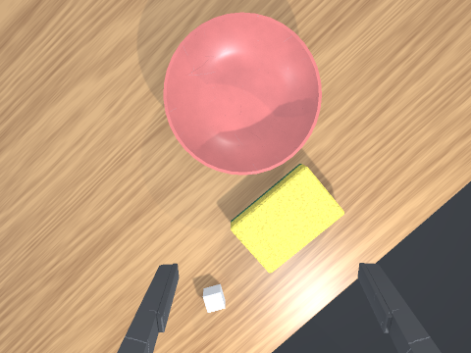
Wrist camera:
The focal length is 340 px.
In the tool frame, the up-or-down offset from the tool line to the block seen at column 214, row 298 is 17.0 cm down.
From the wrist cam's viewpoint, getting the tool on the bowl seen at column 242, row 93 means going up.
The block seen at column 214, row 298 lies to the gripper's left.
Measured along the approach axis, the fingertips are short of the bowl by 23.5 cm.
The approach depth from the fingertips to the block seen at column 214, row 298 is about 16.6 cm.
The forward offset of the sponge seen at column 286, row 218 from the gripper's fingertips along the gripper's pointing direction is 18.5 cm.
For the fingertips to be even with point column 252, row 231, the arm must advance 18.0 cm.
